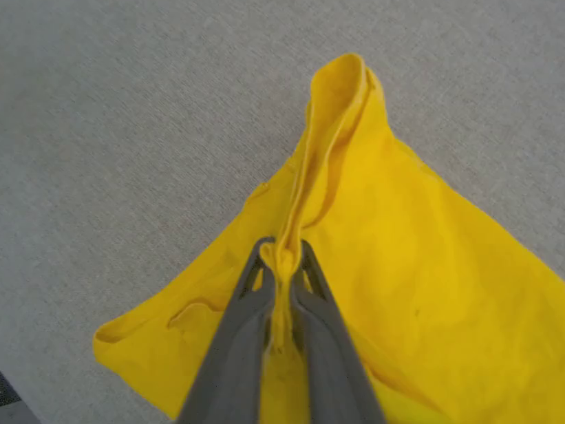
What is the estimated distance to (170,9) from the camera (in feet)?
0.70

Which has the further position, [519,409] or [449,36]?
[449,36]

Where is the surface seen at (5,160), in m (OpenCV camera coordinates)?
(-0.172, -0.032, 0.201)

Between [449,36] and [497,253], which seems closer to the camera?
[497,253]

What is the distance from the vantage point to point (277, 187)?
0.551 feet

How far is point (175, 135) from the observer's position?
19.3 centimetres

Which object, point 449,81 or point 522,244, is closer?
point 522,244

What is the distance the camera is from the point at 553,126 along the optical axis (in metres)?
0.19

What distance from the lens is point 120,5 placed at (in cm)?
21.9

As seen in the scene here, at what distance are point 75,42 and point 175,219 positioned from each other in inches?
5.62

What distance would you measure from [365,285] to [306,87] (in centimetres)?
11.5

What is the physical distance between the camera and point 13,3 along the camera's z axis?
228 mm

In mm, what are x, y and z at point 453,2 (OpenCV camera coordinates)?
(106, -130, 213)

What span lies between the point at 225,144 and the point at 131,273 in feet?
0.29

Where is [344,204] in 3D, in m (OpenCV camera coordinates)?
(0.029, -0.003, 0.159)

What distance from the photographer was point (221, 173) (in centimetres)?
18.6

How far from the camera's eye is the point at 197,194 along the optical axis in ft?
0.61

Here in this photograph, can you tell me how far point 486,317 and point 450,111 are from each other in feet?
0.36

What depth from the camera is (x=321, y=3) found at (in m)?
0.21

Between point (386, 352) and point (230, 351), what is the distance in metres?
0.11

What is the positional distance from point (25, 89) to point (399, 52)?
0.773 ft
